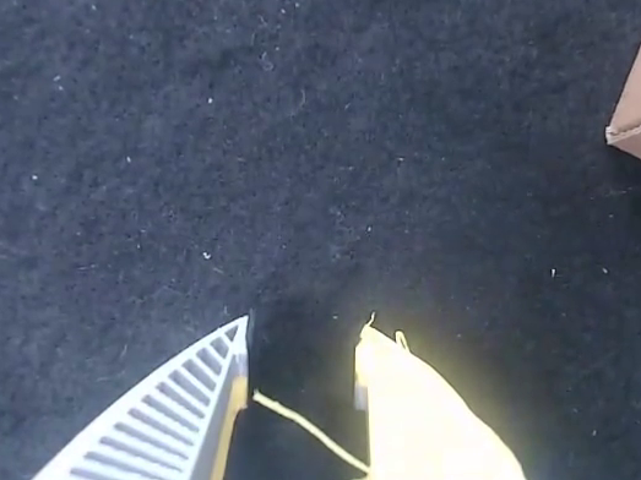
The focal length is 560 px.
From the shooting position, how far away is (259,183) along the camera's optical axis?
0.453 feet

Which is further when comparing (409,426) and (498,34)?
(498,34)

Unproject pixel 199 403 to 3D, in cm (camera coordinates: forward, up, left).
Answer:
(9.3, -2.7, 2.0)

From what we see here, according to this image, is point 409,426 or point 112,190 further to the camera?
point 112,190

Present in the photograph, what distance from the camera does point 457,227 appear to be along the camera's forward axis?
142 mm

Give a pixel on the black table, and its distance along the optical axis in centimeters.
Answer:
(178,150), 13.7 centimeters

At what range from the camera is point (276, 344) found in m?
0.135

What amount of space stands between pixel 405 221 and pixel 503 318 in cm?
3.5

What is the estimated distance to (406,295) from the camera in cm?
13.9

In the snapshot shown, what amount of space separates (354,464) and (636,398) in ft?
0.243

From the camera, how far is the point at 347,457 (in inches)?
5.31

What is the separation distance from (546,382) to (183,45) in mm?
124

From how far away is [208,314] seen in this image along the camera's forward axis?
0.440 ft

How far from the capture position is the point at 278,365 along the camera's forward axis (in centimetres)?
13.5

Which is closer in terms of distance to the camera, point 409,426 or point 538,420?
point 409,426

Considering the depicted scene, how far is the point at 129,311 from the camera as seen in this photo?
0.434 feet

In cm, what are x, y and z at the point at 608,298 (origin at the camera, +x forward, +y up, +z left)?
(14.5, -1.5, -7.4)

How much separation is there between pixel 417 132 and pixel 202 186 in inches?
2.20
